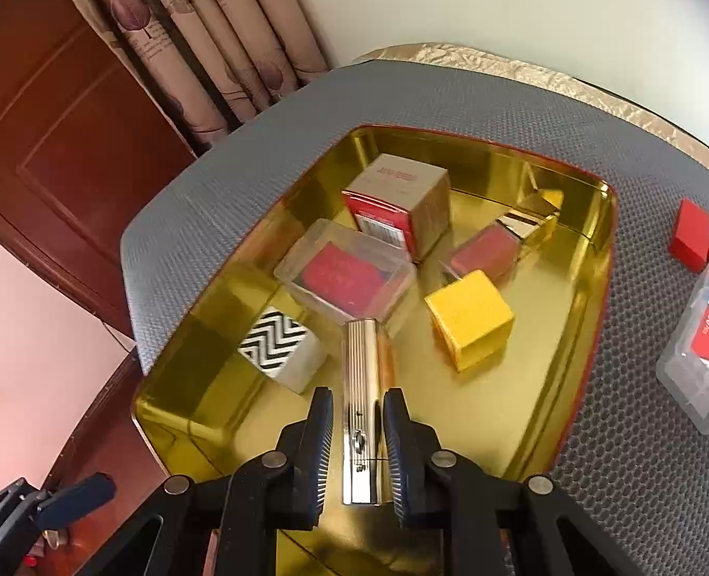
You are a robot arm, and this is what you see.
When you look at this picture and think about how far things are from the camera, which would you say is nearer, the point at (221, 68) or the point at (616, 350)?
A) the point at (616, 350)
B) the point at (221, 68)
Answer:
A
Please determine whether the point at (116, 123) is closer to the camera than the point at (409, 564).
A) Yes
B) No
Answer:
B
Which object has the greater depth, the point at (454, 360) or the point at (512, 273)?
A) the point at (512, 273)
B) the point at (454, 360)
Answer:
A
